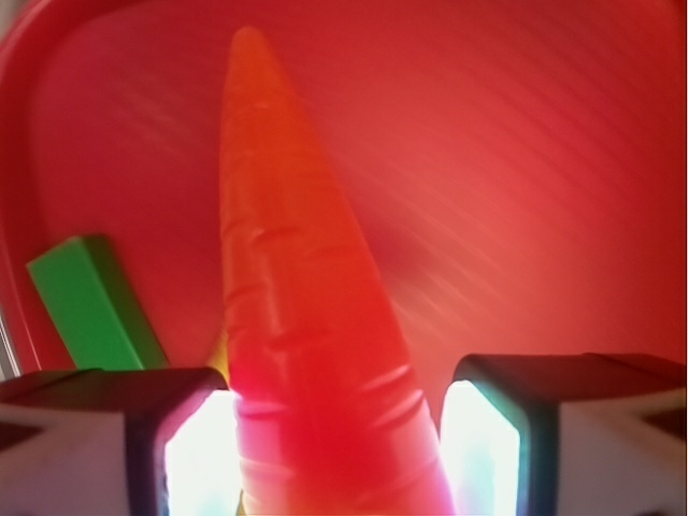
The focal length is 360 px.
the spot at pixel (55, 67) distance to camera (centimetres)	13.4
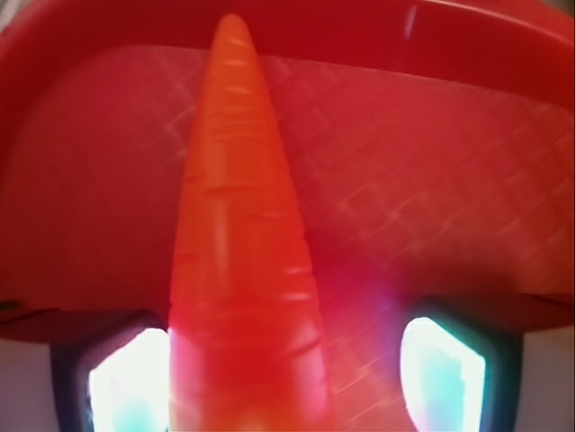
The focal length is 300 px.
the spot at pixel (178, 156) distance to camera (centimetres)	8.2
